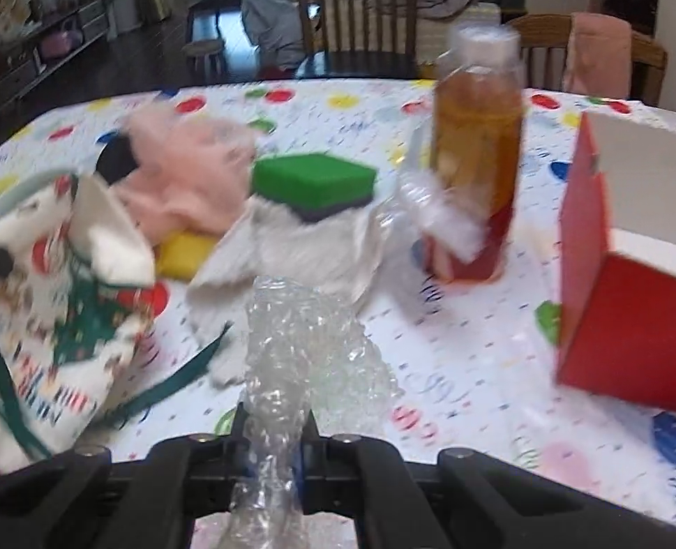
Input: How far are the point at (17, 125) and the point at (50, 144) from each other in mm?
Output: ~2633 mm
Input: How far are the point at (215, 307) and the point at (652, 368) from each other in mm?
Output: ~295 mm
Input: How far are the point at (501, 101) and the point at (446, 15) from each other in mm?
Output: ~1789 mm
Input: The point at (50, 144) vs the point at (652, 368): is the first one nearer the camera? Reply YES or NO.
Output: NO
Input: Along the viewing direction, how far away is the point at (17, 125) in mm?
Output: ~2657 mm
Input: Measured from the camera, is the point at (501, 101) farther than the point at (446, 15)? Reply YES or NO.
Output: NO
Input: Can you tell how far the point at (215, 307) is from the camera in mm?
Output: ~357 mm
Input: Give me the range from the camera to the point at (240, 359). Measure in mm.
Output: ~335 mm
